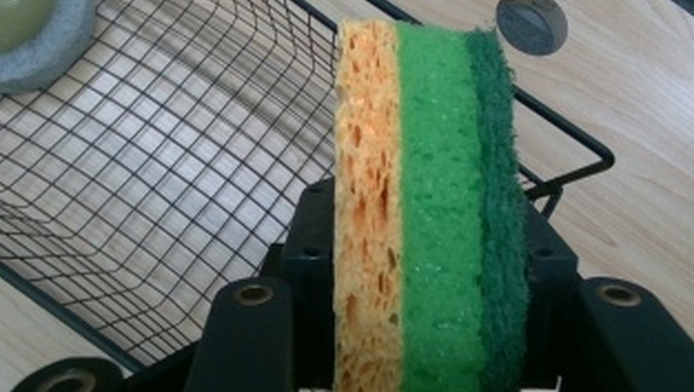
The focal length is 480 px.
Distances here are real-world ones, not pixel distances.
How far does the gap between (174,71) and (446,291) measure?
0.240 m

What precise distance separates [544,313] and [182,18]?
0.260m

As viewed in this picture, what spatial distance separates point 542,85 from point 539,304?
25.2cm

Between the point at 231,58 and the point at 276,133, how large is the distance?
51 mm

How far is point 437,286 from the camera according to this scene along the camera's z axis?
65 millimetres

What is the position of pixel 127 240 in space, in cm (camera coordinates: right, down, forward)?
(-10.7, 2.2, 24.0)

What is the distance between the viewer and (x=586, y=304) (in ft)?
0.225

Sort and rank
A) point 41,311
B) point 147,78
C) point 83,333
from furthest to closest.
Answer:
point 147,78 → point 41,311 → point 83,333

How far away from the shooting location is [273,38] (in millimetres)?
276

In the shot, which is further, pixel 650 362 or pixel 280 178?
pixel 280 178

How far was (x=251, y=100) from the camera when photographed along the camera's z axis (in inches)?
10.45

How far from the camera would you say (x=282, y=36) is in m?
0.277

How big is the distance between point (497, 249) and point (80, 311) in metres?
0.224

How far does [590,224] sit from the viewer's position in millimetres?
275

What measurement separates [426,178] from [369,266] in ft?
0.048

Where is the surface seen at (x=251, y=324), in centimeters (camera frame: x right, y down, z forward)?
(-1.3, 1.7, 6.6)

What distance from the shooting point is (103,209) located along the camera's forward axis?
242 millimetres

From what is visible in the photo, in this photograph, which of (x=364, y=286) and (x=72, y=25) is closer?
(x=364, y=286)

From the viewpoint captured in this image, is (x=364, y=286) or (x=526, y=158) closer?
(x=364, y=286)

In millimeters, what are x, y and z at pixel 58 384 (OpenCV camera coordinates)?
(-35, 23, 60)

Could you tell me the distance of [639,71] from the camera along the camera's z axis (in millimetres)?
305

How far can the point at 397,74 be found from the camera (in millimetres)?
73

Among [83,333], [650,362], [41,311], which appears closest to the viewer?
[650,362]
